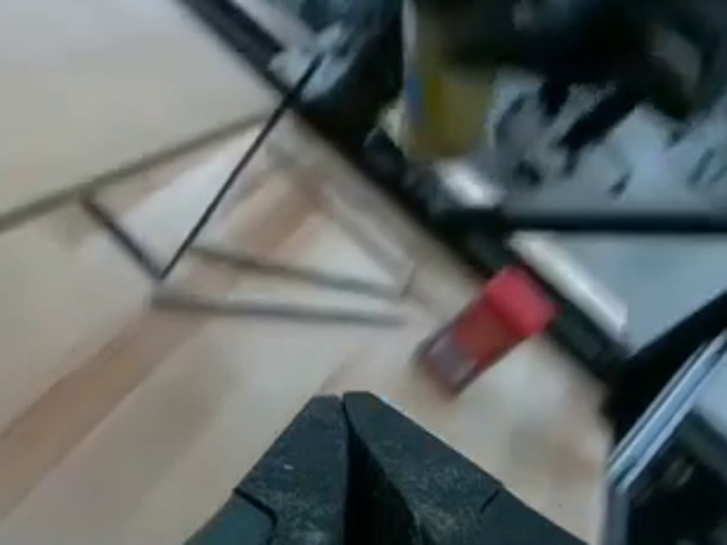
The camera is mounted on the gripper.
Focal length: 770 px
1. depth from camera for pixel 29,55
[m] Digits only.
0.296
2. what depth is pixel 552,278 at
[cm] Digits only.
81.3
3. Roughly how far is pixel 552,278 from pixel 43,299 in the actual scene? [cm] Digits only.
54.8
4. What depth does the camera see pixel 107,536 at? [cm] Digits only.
34.3
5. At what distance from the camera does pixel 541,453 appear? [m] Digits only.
0.617
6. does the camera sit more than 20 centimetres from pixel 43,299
yes
